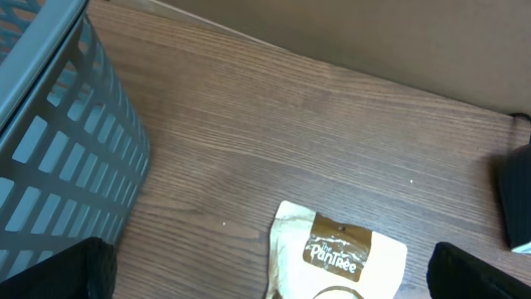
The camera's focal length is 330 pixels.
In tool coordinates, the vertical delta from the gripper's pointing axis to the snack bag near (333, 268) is 20.7 cm down.
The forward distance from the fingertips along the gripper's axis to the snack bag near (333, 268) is 18.7 cm.
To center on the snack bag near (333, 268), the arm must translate right.
